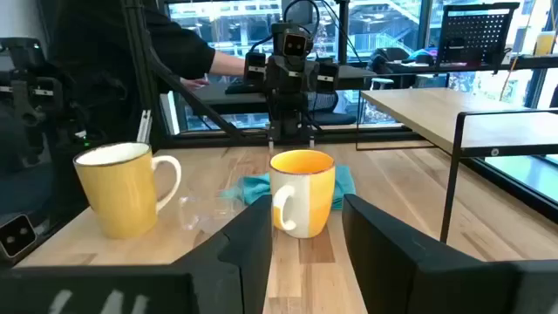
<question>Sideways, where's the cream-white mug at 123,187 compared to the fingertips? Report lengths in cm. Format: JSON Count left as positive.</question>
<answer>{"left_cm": 22.7}</answer>
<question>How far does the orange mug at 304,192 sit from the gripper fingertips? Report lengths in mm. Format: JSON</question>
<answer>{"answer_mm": 236}</answer>
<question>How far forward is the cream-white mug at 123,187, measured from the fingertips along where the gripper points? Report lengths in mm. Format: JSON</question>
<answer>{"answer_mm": 242}</answer>
